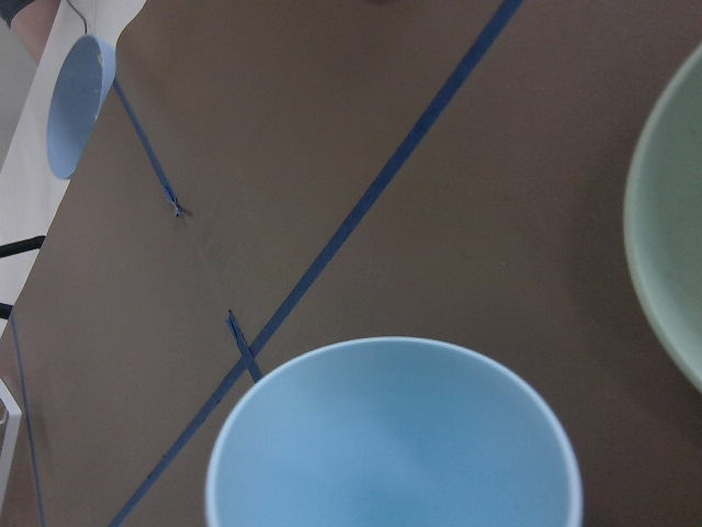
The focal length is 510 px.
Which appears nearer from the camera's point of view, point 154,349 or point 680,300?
point 680,300

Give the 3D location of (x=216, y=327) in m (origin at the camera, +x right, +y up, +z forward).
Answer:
(-0.104, -0.047, 0.395)

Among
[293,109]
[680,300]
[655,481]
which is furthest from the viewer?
[293,109]

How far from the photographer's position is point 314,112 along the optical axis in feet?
1.089

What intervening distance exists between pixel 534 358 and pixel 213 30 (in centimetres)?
36.5

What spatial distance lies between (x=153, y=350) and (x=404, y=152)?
0.310 meters

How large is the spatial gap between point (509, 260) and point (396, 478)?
0.361 feet

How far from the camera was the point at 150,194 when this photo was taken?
484mm

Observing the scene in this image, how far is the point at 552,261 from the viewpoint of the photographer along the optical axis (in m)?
0.220

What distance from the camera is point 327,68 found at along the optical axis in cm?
32.6

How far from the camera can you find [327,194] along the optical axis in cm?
32.0

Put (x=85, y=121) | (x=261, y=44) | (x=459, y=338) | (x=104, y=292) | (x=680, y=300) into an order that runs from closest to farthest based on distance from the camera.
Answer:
(x=680, y=300) < (x=459, y=338) < (x=261, y=44) < (x=104, y=292) < (x=85, y=121)

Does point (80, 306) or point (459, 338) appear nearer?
point (459, 338)

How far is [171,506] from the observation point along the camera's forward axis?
1.388 ft

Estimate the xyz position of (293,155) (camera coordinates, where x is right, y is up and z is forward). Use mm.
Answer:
(-39, 75, 344)

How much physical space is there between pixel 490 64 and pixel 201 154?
263 mm

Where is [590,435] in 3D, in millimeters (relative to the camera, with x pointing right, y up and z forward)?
(96, -68, 205)

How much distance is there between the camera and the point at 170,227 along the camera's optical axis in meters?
0.454

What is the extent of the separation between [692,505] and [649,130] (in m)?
0.133

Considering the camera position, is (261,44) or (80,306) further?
(80,306)

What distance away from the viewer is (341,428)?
0.178 metres

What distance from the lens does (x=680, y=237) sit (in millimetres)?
169

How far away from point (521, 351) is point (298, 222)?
169 millimetres
